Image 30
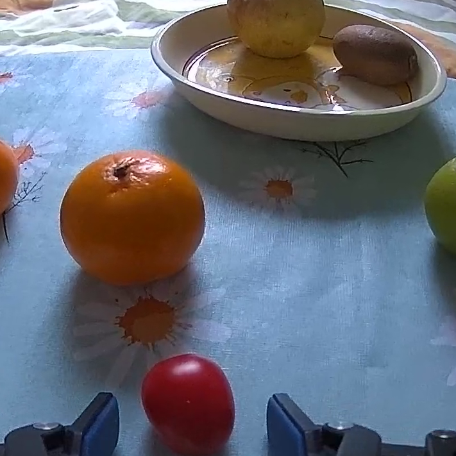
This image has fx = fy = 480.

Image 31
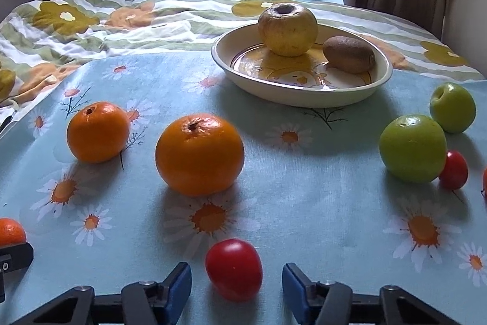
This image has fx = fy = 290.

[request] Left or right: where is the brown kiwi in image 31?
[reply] right
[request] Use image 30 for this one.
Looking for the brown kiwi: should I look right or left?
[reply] right
